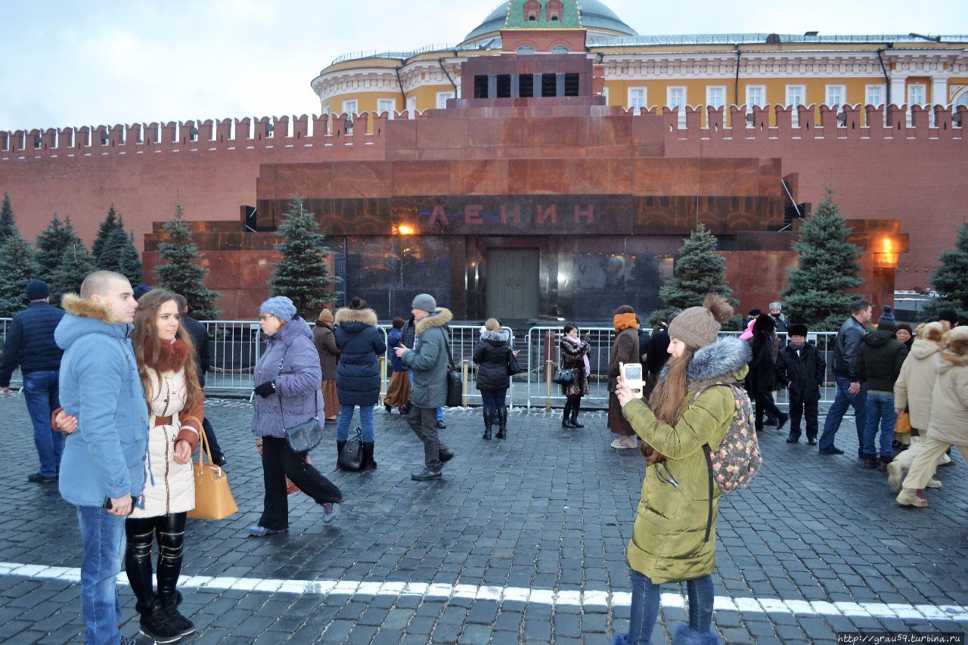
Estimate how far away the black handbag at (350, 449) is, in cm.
621.9
